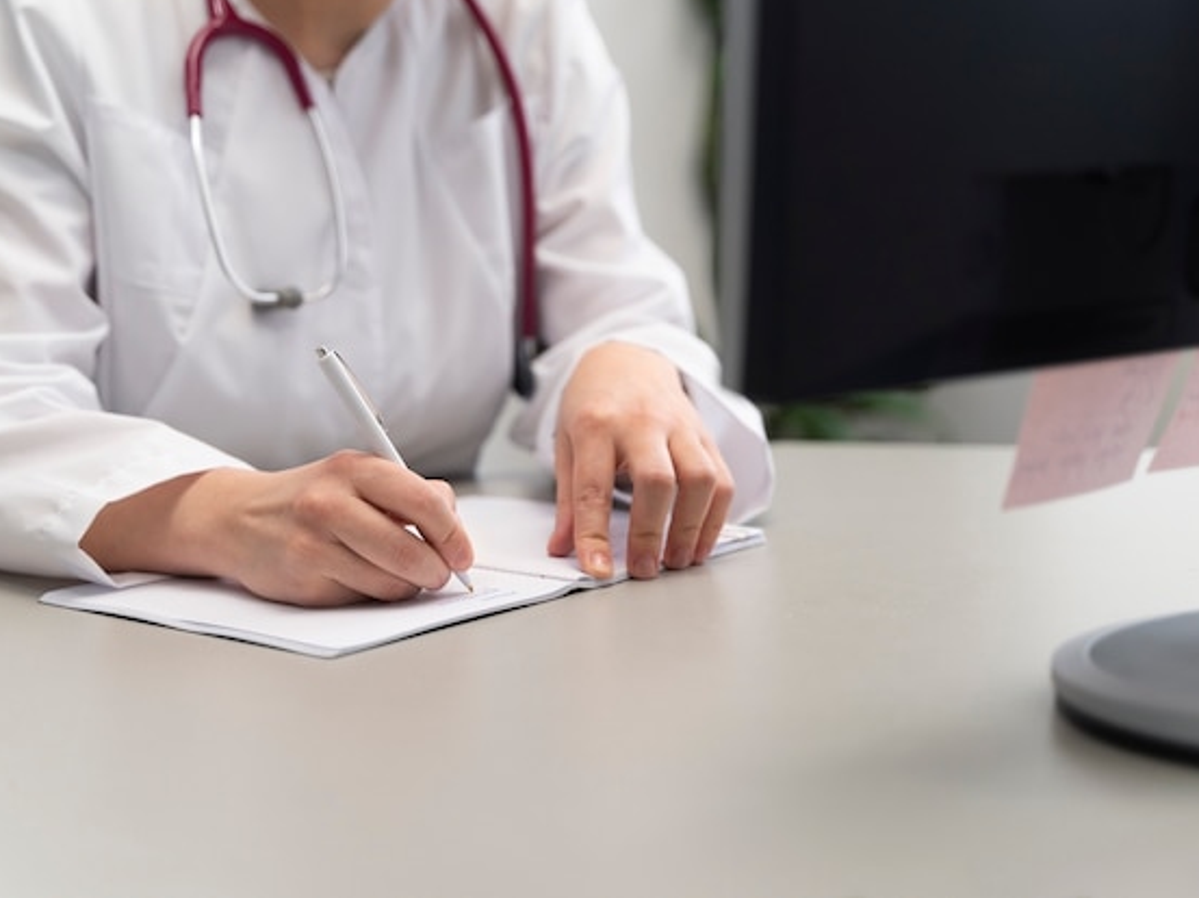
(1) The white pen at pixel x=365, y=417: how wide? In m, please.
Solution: 0.009
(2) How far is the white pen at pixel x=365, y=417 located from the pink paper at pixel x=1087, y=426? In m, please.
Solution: 0.356
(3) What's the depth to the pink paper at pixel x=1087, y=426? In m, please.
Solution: 0.962
